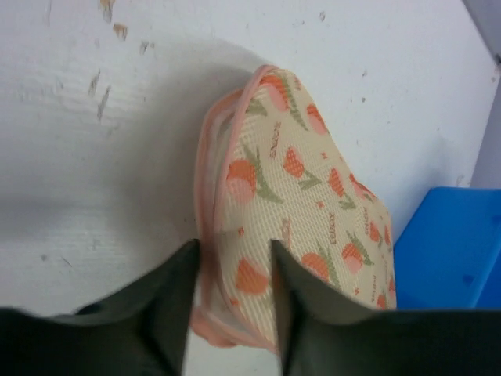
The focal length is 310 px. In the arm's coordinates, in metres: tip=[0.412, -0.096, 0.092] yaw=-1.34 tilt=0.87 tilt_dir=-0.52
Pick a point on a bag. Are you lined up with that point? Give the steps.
Bag: at (274, 178)
Spot straight below the gripper: (225, 233)
Gap right in the image ≈ 0.046 m
Gap up in the image ≈ 0.021 m
Image right, in the arm's axes = (cos(yaw), sin(yaw)) = (cos(-1.34), sin(-1.34)) = (0.229, -0.973)
Image up, in the arm's axes = (-sin(yaw), cos(yaw)) = (0.973, 0.229)
Move = gap right × image right + gap up × image up = 0.046 × (0.229, -0.973) + 0.021 × (0.973, 0.229) = (0.031, -0.040) m
Goal = tip + move = (0.412, -0.096) + (0.031, -0.040) = (0.443, -0.136) m
Distance to move = √(0.031² + (-0.040)²) = 0.051 m
Lined up (within 0.02 m)? 0.051 ≥ 0.02, so no
